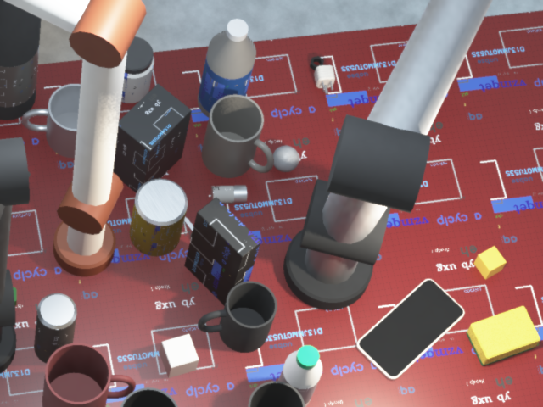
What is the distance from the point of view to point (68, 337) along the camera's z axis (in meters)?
2.715

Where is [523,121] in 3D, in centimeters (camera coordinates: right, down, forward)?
(38.8, -12.6, 307.4)

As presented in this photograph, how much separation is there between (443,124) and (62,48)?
111.5 cm

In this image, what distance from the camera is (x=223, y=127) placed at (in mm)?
2974

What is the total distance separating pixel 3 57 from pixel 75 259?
30.1 centimetres

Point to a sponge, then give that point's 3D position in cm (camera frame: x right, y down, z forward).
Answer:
[503, 336], at (33.2, 19.0, 286.9)

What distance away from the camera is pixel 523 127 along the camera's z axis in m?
3.070

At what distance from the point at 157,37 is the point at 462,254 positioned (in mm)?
1200

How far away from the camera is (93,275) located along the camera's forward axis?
9.362ft

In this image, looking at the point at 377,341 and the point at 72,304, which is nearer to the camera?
the point at 72,304

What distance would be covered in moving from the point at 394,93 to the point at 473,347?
54.6 centimetres

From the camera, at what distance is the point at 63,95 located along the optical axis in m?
2.913

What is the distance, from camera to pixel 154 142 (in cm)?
280.3

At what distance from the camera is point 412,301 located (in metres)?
2.901

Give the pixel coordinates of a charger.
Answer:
(324,77)

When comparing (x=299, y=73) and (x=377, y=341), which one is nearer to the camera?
(x=377, y=341)

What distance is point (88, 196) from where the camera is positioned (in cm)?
266.7

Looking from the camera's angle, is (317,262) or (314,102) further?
(314,102)

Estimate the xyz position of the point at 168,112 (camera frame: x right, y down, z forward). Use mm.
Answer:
(-146, -129, 2828)
